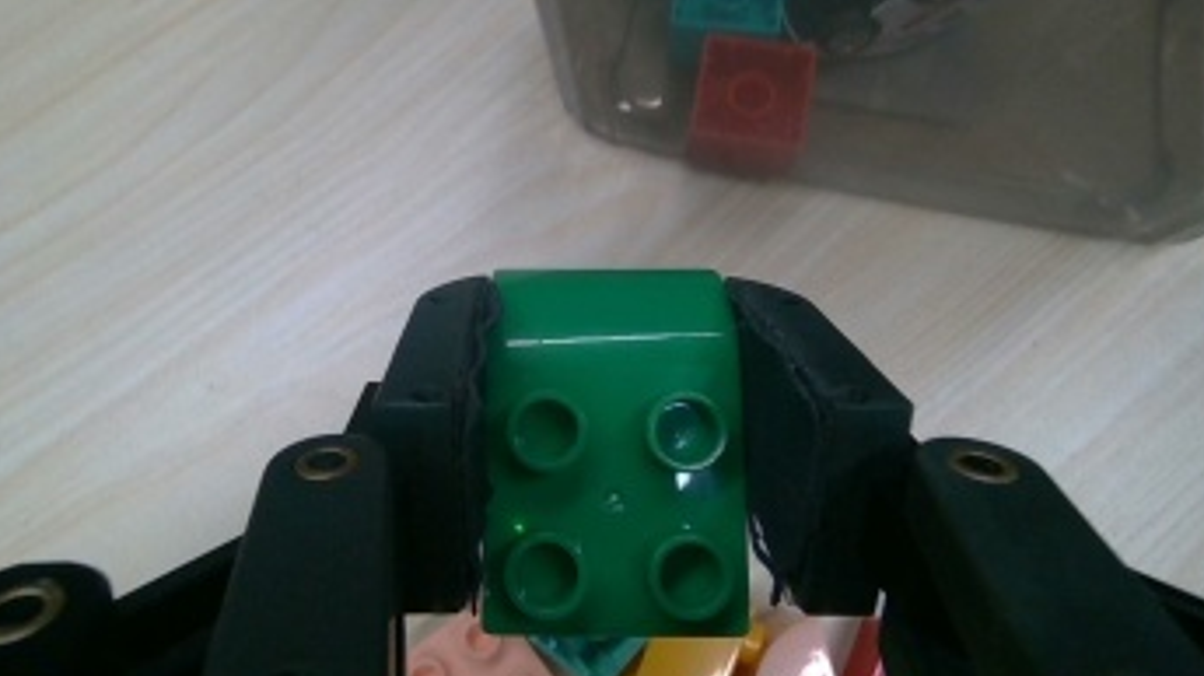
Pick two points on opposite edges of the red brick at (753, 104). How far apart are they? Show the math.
Physical size ≈ 2.8 cm
Edges: (697, 96), (808, 113)
Size in pixels = √((808 − 697)² + (113 − 96)²) = 112 px
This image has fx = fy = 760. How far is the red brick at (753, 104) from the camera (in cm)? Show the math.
Depth = focal length × physical size / size in pixels = 760 × 2.8 / 112 = 19.0 cm
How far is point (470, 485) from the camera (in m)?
0.083
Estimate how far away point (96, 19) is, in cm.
28.2
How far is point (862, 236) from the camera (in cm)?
22.8
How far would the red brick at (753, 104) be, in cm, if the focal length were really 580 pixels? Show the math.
Depth = focal length × physical size / size in pixels = 580 × 2.8 / 112 = 14.5 cm
